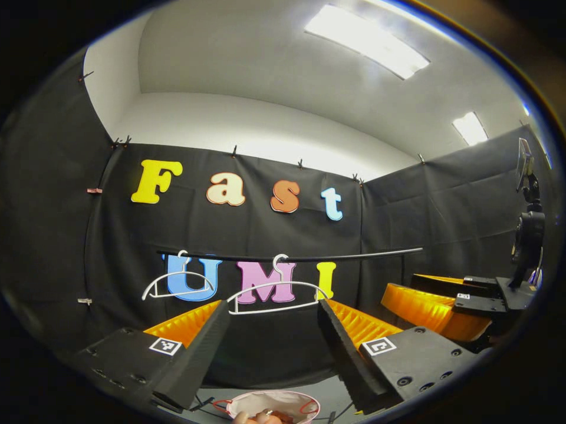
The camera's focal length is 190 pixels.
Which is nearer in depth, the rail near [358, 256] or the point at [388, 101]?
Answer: rail near [358, 256]
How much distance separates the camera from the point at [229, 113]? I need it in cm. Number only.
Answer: 174.3
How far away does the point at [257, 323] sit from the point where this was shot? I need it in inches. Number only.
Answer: 35.1
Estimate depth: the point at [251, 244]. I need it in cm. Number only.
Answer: 104.1
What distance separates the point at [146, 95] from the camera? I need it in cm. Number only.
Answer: 148.0
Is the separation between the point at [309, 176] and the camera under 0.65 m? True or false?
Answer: False.
